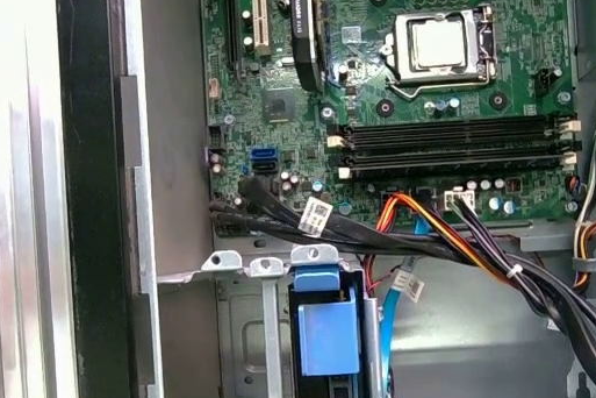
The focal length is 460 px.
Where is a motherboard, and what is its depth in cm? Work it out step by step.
Pixel: (361, 84)
Endpoints: (206, 95), (572, 95)
Apparent size = 572 - 206 = 366 px
Real size: about 24.4 cm
Depth = focal length * real size / apparent size = 460 * 24.4 / 366 = 30.7 cm
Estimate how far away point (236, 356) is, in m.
0.325
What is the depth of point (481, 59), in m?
0.304
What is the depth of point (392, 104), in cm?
30.6
